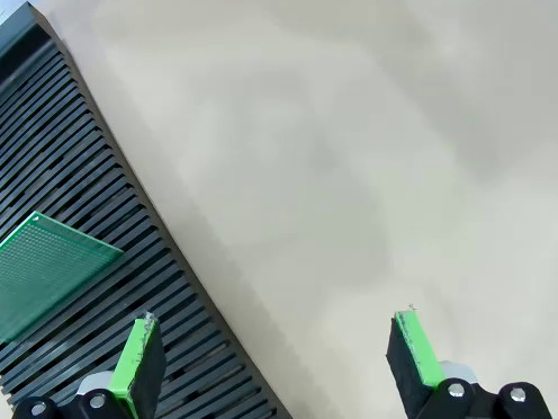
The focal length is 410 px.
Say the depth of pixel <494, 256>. 9.1in.
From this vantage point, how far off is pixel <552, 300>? 8.8in.
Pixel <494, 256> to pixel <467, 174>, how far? 2.2in.
